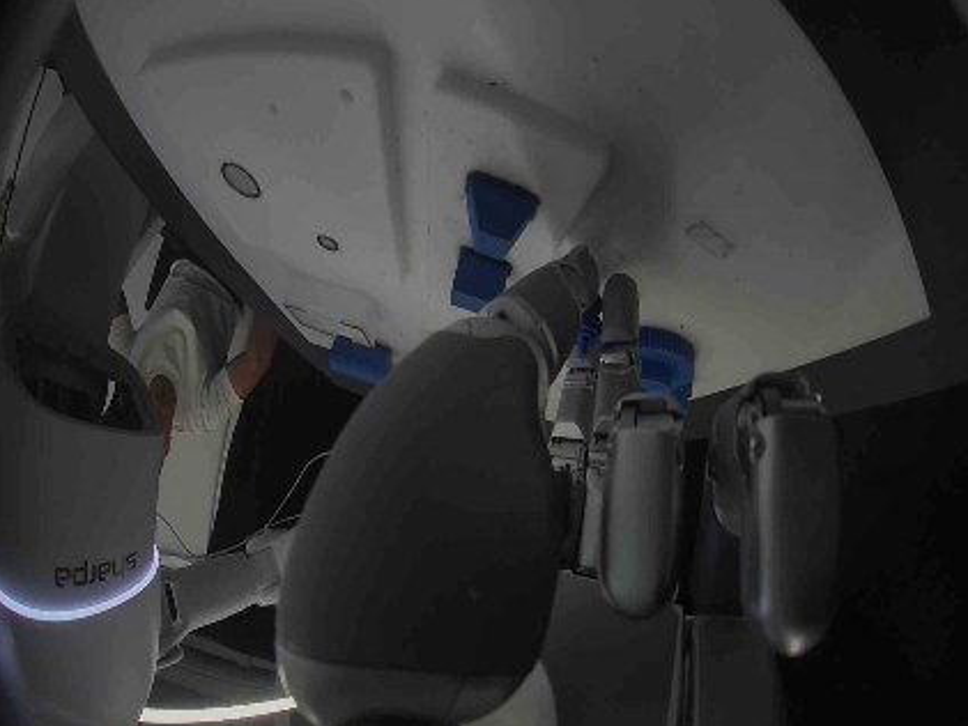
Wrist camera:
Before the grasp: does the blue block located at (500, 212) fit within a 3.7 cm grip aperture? Yes
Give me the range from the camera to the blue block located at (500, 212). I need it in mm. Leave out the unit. 84
